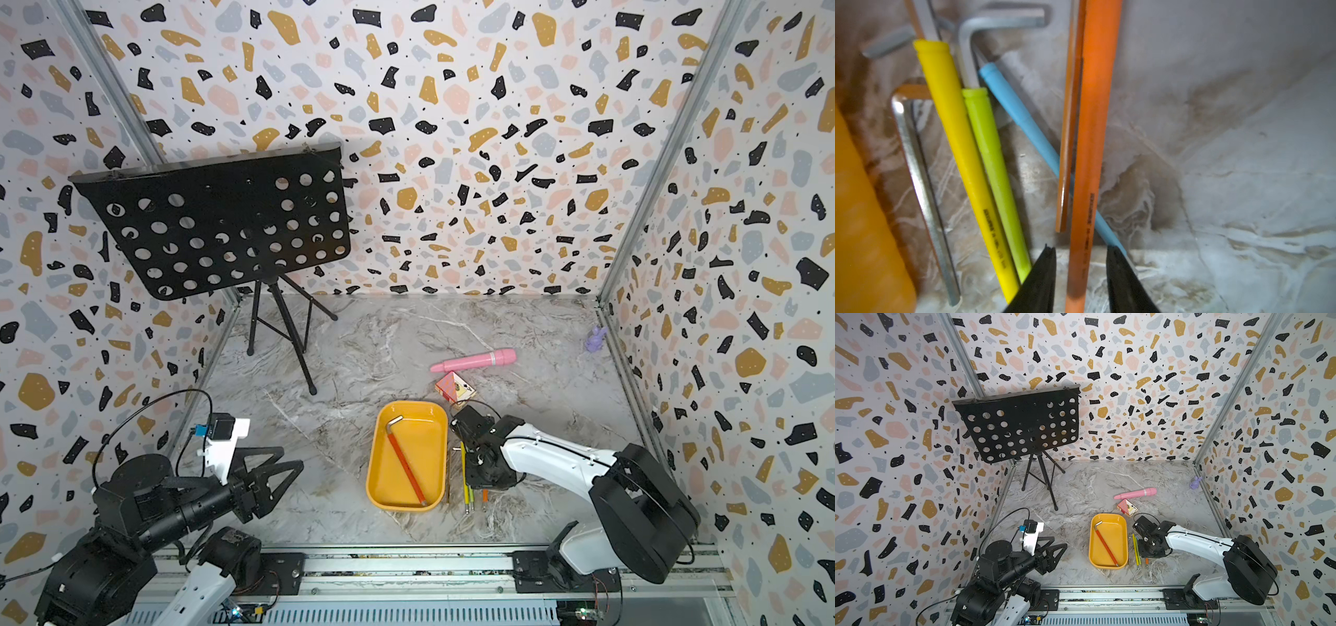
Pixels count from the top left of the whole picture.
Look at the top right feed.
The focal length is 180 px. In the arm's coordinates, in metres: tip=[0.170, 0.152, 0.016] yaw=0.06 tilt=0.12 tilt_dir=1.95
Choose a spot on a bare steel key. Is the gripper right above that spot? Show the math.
Bare steel key: pixel (924, 200)
Where the gripper would land: (1083, 256)
Offset right in the image ≈ -0.079 m
Offset up in the image ≈ 0.031 m
Image right, in the arm's axes = (cos(yaw), sin(yaw)) = (cos(0.06), sin(0.06)) = (0.998, 0.060)
Image up, in the arm's axes = (-sin(yaw), cos(yaw)) = (-0.060, 0.998)
Move = offset right · image right + offset up · image up = -0.079 · (0.998, 0.060) + 0.031 · (-0.060, 0.998) = (-0.081, 0.026) m
New position = tip + move = (0.170, 0.152) + (-0.081, 0.026) = (0.089, 0.178) m
Distance to move = √((-0.081)² + 0.026²) = 0.085 m
Lined up (within 0.02 m)? 0.085 ≥ 0.02, so no
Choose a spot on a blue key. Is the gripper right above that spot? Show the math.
Blue key: pixel (1019, 116)
Where the gripper would land: (1083, 256)
Offset right in the image ≈ -0.027 m
Offset up in the image ≈ 0.070 m
Image right, in the arm's axes = (cos(yaw), sin(yaw)) = (cos(0.06), sin(0.06)) = (0.998, 0.060)
Image up, in the arm's axes = (-sin(yaw), cos(yaw)) = (-0.060, 0.998)
Move = offset right · image right + offset up · image up = -0.027 · (0.998, 0.060) + 0.070 · (-0.060, 0.998) = (-0.031, 0.068) m
New position = tip + move = (0.170, 0.152) + (-0.031, 0.068) = (0.139, 0.220) m
Distance to move = √((-0.031)² + 0.068²) = 0.075 m
Lined up (within 0.02 m)? 0.075 ≥ 0.02, so no
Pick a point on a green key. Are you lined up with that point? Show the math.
Green key: pixel (995, 168)
Where the gripper would land: (1083, 256)
Offset right in the image ≈ -0.039 m
Offset up in the image ≈ 0.049 m
Image right, in the arm's axes = (cos(yaw), sin(yaw)) = (cos(0.06), sin(0.06)) = (0.998, 0.060)
Image up, in the arm's axes = (-sin(yaw), cos(yaw)) = (-0.060, 0.998)
Move = offset right · image right + offset up · image up = -0.039 · (0.998, 0.060) + 0.049 · (-0.060, 0.998) = (-0.042, 0.047) m
New position = tip + move = (0.170, 0.152) + (-0.042, 0.047) = (0.128, 0.199) m
Distance to move = √((-0.042)² + 0.047²) = 0.063 m
Lined up (within 0.02 m)? 0.063 ≥ 0.02, so no
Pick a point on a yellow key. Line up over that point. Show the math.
Yellow key: pixel (962, 151)
Where the gripper would land: (1083, 256)
Offset right in the image ≈ -0.049 m
Offset up in the image ≈ 0.057 m
Image right, in the arm's axes = (cos(yaw), sin(yaw)) = (cos(0.06), sin(0.06)) = (0.998, 0.060)
Image up, in the arm's axes = (-sin(yaw), cos(yaw)) = (-0.060, 0.998)
Move = offset right · image right + offset up · image up = -0.049 · (0.998, 0.060) + 0.057 · (-0.060, 0.998) = (-0.052, 0.054) m
New position = tip + move = (0.170, 0.152) + (-0.052, 0.054) = (0.118, 0.206) m
Distance to move = √((-0.052)² + 0.054²) = 0.075 m
Lined up to begin with (within 0.02 m)? 0.075 ≥ 0.02, so no
